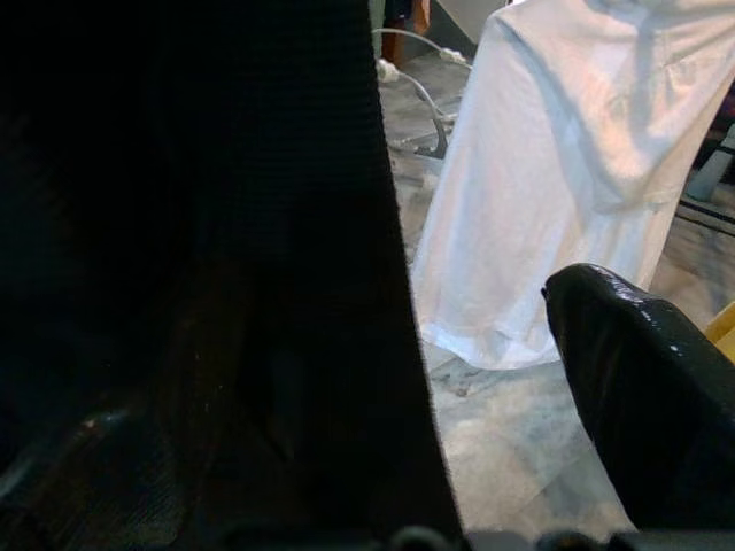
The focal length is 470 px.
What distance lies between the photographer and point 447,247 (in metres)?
0.76

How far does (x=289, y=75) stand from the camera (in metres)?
0.08

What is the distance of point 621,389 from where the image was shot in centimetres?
7.3

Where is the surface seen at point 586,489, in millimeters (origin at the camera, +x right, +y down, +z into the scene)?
(395, 402, 842)

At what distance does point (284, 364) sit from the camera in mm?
101

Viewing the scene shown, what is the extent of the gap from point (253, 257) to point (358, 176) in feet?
0.08

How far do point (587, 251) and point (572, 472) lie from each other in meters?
0.42

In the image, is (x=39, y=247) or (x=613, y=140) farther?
(x=613, y=140)

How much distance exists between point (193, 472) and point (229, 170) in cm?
5.3

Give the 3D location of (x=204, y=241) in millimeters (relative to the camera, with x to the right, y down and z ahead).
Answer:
(-32, -5, 92)

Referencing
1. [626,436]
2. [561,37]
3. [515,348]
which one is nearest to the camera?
[626,436]

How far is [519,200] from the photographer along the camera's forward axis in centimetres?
70.6

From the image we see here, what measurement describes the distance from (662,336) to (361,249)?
54 mm

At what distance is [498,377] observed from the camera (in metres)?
1.02

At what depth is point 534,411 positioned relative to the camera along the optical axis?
959mm

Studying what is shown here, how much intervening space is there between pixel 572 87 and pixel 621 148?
0.13 m

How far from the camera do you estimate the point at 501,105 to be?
2.061 ft

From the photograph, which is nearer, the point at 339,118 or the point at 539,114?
the point at 339,118

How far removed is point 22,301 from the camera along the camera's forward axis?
3.14 inches

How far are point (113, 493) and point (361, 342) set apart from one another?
0.06 m

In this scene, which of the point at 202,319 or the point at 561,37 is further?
the point at 561,37

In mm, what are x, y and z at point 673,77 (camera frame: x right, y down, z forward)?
(419, -262, 639)

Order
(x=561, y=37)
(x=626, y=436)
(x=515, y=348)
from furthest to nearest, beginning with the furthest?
(x=515, y=348) → (x=561, y=37) → (x=626, y=436)
